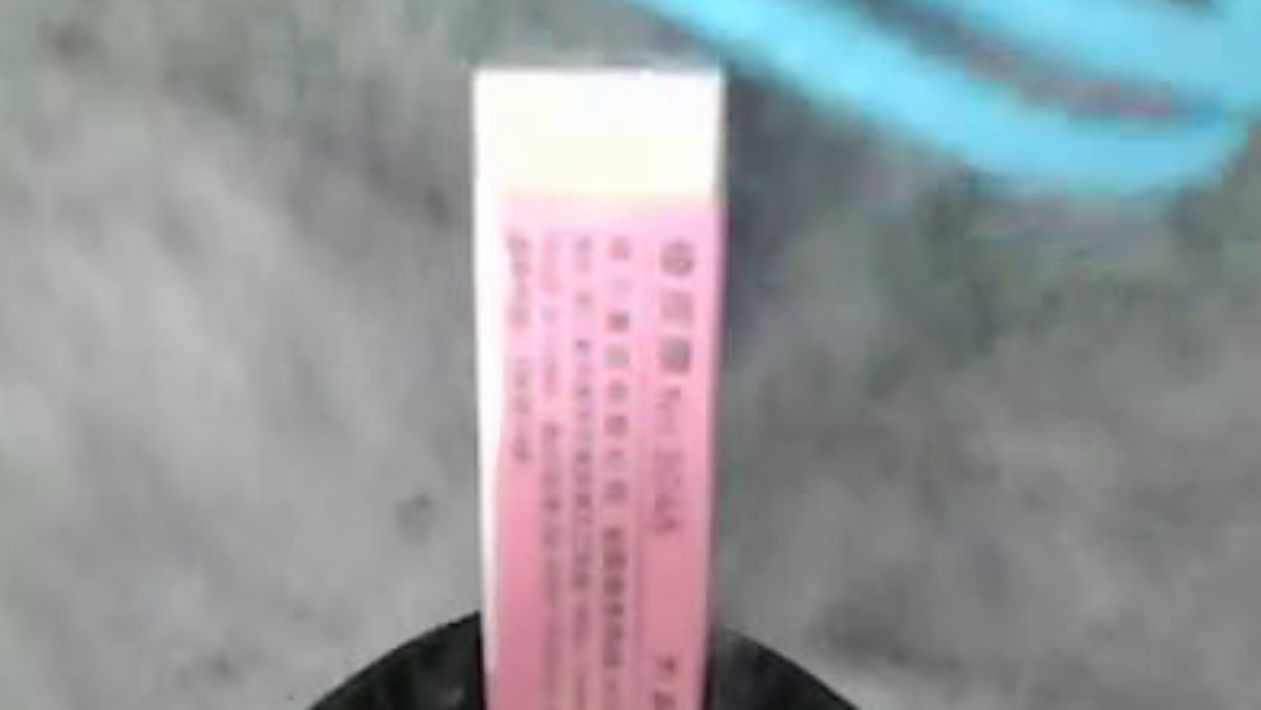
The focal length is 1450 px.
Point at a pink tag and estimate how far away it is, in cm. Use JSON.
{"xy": [598, 446], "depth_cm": 11.1}
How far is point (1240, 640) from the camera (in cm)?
14.9
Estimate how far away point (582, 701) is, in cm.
12.0
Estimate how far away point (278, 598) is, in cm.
15.0
